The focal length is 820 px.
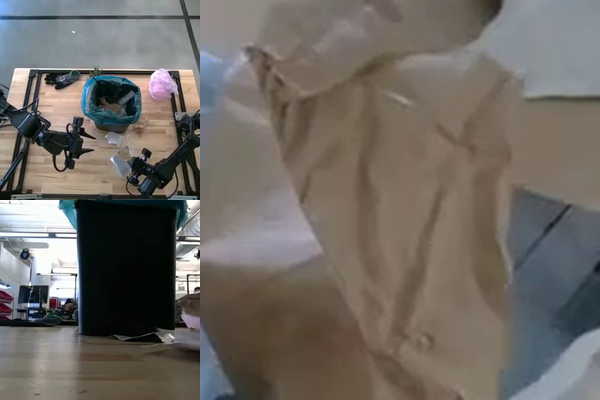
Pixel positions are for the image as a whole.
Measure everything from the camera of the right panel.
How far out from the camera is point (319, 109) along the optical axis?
0.127 m

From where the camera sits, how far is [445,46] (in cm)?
19.5

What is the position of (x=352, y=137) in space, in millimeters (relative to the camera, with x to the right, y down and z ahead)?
(-8, -9, 128)

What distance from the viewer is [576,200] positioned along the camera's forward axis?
0.609 ft

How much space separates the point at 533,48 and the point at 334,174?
3.55 inches

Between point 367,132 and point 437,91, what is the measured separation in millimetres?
15

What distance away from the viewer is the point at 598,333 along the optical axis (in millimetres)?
168

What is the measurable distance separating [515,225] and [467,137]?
3.9 centimetres

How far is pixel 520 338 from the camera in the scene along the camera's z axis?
16.1 centimetres

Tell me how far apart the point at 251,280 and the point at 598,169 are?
11.6 centimetres

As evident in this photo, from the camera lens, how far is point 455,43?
19.6 centimetres

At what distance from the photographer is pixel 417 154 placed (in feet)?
0.436

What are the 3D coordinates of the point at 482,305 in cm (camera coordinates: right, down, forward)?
(1.2, 1.7, 13.2)

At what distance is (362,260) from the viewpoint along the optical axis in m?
0.123

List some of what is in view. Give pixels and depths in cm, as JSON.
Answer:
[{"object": "crumpled brown paper scrap", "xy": [367, 219], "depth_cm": 12.5}]
